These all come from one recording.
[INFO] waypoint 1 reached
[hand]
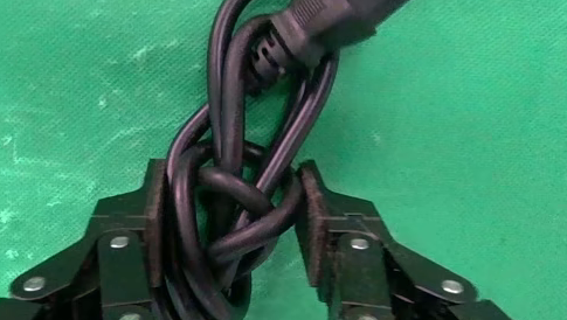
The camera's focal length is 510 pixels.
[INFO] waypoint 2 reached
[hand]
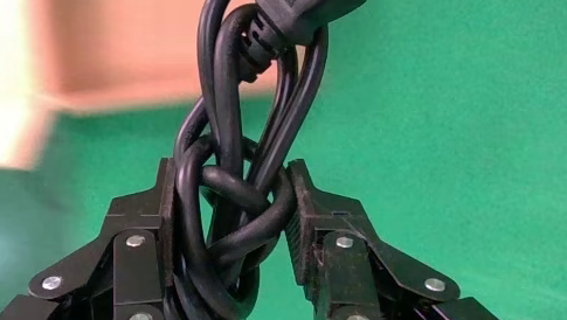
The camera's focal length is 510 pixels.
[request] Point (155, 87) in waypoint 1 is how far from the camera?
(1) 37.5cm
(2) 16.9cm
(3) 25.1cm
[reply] (2)
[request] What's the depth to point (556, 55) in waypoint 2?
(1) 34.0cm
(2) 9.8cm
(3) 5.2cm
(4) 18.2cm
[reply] (1)
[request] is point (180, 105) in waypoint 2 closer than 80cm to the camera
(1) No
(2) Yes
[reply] (2)
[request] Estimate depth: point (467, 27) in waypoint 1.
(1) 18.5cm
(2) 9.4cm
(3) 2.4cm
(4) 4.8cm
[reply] (1)
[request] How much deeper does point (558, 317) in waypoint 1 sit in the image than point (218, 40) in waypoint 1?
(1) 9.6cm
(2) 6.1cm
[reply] (2)
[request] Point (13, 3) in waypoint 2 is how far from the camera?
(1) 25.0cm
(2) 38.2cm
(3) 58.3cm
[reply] (2)
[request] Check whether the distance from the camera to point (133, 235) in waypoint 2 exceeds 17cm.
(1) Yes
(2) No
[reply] (2)
